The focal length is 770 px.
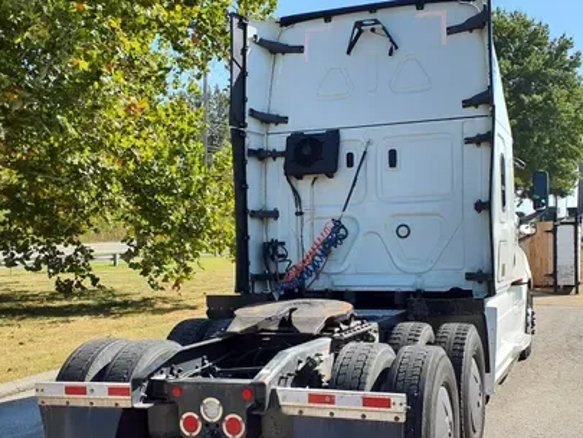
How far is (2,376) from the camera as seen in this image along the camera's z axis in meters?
8.70

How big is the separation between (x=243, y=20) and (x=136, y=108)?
6957mm

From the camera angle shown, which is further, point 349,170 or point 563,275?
point 563,275

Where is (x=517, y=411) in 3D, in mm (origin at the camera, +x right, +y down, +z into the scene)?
(2093, 1779, 7033)

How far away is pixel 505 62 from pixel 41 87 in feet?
134

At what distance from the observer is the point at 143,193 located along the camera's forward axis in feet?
52.9

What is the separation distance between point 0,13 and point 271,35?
6.45 meters

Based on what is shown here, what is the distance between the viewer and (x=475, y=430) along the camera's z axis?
546 centimetres

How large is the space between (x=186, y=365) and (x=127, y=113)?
9.56 meters

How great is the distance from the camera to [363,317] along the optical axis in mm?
6285

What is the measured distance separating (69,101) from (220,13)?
5956 mm

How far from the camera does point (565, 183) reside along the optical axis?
158 feet

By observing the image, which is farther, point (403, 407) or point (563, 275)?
point (563, 275)

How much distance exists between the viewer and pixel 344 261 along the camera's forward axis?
7174 millimetres

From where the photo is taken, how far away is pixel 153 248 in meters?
16.3

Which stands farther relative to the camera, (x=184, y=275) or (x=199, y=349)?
(x=184, y=275)

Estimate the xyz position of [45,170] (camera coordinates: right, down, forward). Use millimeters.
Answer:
(-4611, -895, 14507)

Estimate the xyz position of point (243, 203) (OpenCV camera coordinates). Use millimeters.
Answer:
(-446, -138, 7252)

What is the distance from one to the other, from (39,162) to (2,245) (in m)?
3.42

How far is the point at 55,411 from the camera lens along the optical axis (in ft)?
14.7

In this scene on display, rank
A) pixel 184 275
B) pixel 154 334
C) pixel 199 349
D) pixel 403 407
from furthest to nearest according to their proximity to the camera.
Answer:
1. pixel 184 275
2. pixel 154 334
3. pixel 199 349
4. pixel 403 407

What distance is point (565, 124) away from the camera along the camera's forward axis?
4576 cm

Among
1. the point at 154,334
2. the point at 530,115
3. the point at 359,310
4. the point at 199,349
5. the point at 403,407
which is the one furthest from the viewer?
the point at 530,115
